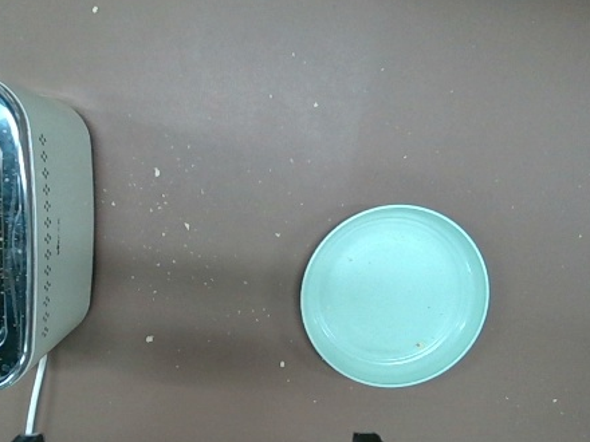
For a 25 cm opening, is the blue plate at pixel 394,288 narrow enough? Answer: yes
